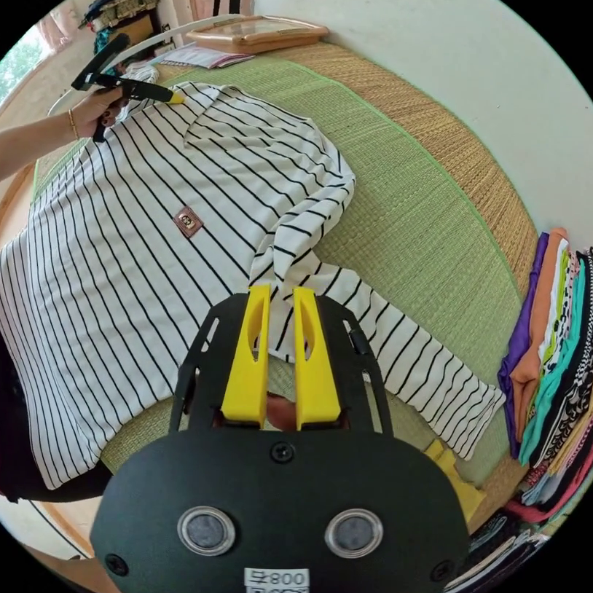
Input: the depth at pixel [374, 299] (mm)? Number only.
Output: 259
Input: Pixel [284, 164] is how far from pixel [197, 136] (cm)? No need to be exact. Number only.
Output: 18
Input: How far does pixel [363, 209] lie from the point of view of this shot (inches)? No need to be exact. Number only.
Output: 11
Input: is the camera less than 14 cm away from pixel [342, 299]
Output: no
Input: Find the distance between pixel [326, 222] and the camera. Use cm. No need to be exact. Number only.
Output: 25
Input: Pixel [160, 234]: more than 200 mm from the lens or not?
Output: yes
